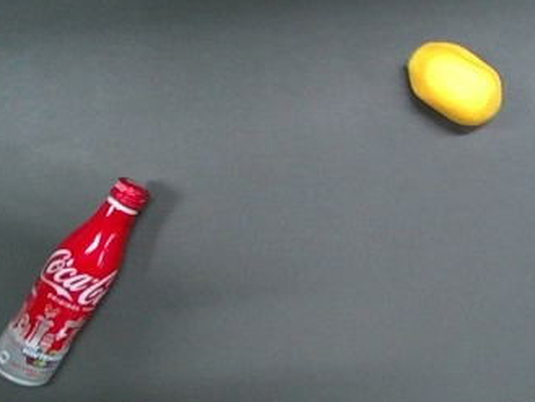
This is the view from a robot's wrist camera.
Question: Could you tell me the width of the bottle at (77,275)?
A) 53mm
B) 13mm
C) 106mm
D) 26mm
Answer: A) 53mm

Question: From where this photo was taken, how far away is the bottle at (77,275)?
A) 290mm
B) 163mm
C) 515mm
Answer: C) 515mm

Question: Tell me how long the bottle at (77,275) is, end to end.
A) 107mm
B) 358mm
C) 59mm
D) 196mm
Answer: D) 196mm

